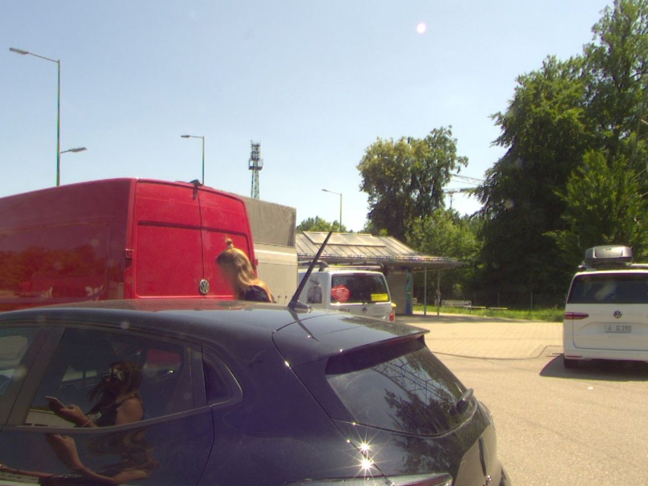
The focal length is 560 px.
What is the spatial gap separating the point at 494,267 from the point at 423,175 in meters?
12.9

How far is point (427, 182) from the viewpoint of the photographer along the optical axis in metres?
64.1

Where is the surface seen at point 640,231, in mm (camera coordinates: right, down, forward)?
(17051, -513, 31368)

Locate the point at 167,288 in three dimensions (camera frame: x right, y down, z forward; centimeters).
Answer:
(-145, 40, 511)

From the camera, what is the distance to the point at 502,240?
2137 inches

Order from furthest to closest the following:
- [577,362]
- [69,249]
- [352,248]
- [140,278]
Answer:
[352,248] > [577,362] > [69,249] > [140,278]

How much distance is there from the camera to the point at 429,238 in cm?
5015

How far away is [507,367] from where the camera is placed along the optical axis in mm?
11458

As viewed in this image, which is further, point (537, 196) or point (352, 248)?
point (537, 196)

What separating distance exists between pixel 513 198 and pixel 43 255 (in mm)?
57894

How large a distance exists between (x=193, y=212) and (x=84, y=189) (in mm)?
1039

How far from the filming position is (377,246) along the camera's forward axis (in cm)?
3123

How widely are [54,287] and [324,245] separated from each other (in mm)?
25240

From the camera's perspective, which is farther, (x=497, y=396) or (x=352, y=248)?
(x=352, y=248)

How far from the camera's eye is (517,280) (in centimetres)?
5289

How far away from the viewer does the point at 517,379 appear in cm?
980

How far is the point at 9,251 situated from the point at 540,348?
13232 millimetres

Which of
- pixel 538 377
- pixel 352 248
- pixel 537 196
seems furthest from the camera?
pixel 537 196

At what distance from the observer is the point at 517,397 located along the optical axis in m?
8.05

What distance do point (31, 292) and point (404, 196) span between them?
196 ft

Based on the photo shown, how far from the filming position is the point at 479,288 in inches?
2425

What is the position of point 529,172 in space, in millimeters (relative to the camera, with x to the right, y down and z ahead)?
(18211, -5948, 51657)
